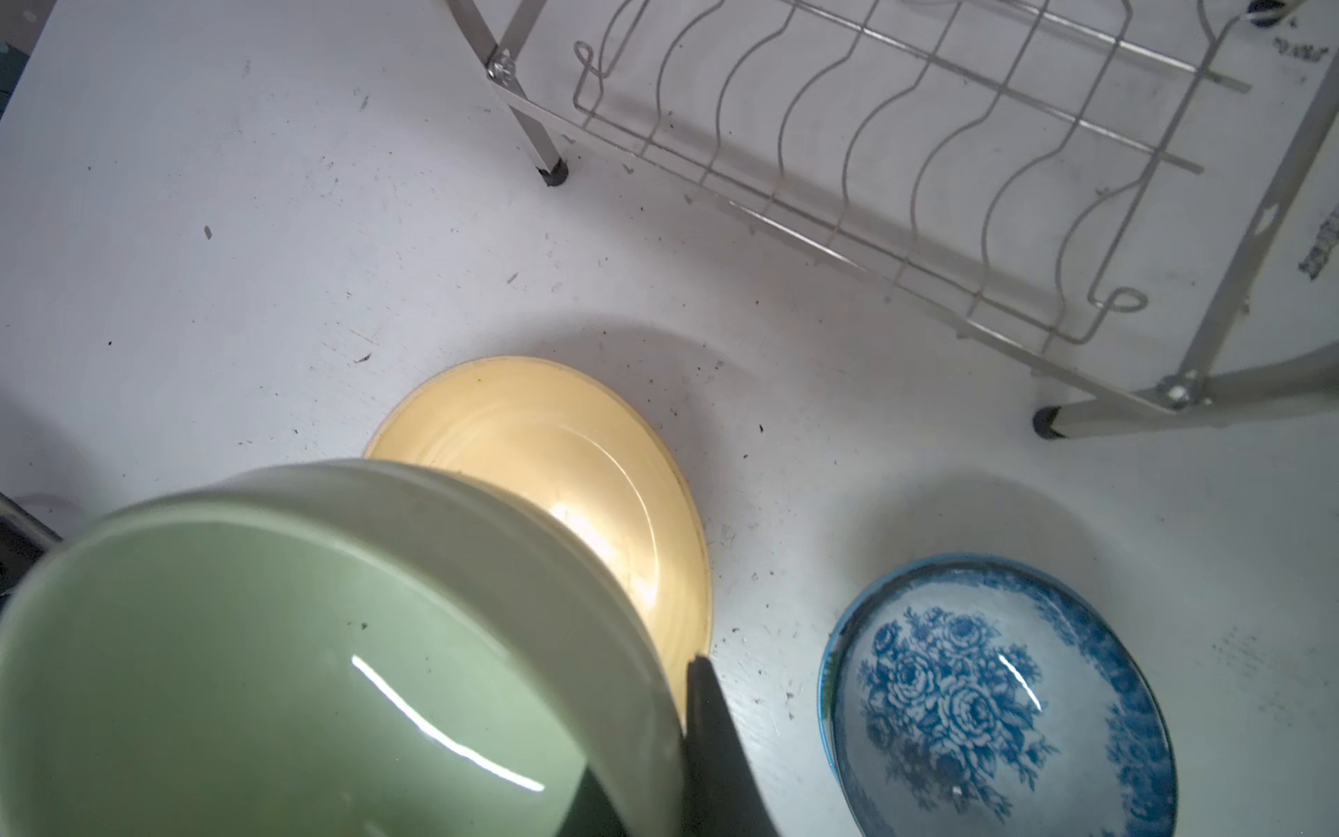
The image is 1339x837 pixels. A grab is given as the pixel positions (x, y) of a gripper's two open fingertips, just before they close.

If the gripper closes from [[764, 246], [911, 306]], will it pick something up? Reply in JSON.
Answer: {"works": false, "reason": "finger_hits_object"}

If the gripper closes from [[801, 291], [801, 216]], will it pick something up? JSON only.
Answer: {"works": true}

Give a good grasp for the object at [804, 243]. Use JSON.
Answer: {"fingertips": [[771, 269], [798, 220]]}

